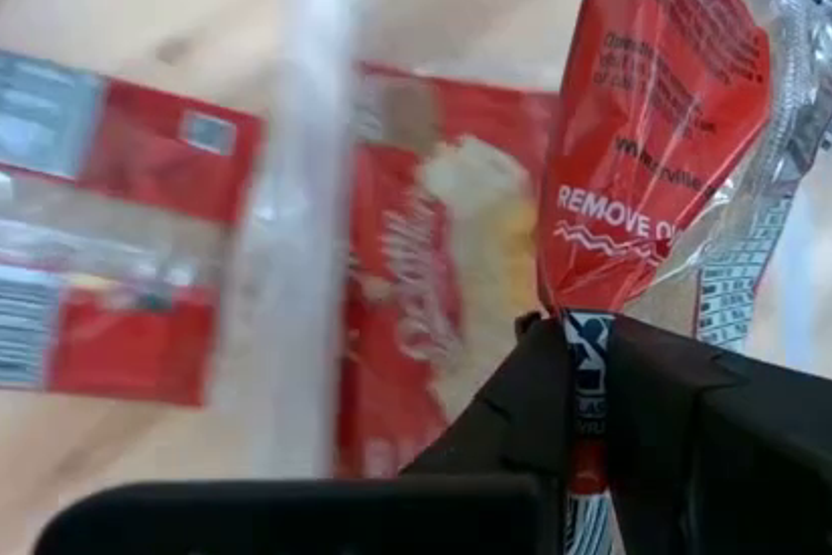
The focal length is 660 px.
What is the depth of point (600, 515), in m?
0.095
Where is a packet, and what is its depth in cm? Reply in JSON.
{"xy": [59, 176], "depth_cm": 22.2}
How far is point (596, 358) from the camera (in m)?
0.089
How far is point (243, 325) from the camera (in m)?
0.245
